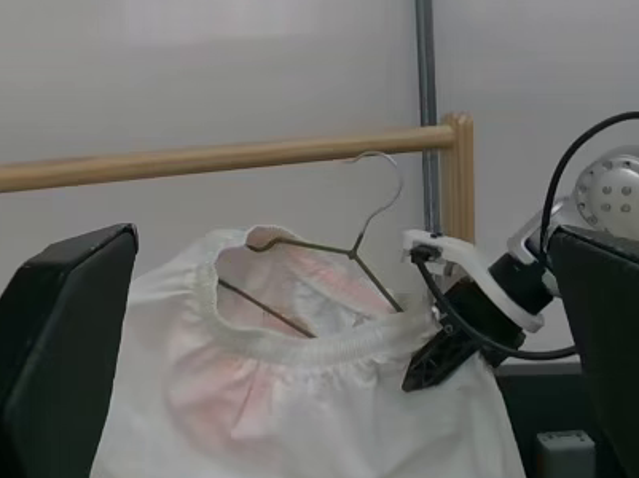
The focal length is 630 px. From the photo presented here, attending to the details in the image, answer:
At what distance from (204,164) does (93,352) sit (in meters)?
0.56

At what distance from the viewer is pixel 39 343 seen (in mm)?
68

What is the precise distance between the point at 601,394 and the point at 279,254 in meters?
0.41

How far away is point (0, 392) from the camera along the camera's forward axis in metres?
0.06

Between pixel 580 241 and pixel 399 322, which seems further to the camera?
pixel 399 322

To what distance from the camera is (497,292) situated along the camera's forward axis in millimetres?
443

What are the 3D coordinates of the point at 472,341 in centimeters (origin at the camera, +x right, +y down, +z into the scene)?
(10.5, 7.1, 44.7)

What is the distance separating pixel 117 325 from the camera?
9.5cm

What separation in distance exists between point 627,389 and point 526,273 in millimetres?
374

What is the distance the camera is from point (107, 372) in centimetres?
9.0

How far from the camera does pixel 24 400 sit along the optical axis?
64mm

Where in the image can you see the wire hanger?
(348, 252)

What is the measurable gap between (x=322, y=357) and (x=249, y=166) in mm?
247

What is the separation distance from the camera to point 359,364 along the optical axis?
47.9cm

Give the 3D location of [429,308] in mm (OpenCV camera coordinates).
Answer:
(79, 50, 471)

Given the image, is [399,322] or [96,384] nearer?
[96,384]

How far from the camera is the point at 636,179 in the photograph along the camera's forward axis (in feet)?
1.34
